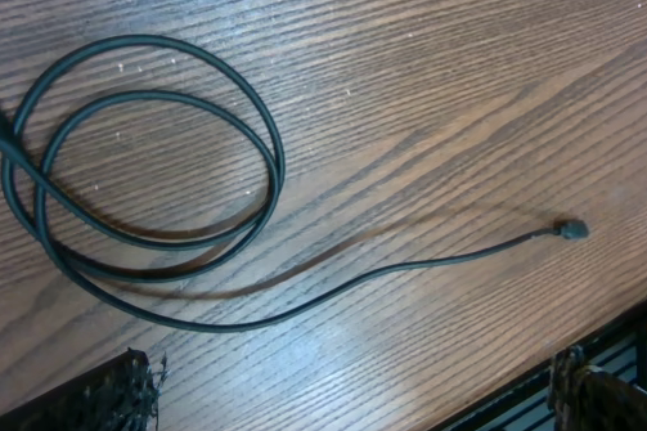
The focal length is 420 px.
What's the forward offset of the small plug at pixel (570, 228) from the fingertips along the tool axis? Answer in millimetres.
about 180 millimetres
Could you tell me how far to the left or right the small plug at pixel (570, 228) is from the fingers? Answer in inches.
right: 5.6 inches
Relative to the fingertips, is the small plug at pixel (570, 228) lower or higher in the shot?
higher
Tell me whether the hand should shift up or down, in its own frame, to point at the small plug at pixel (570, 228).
down
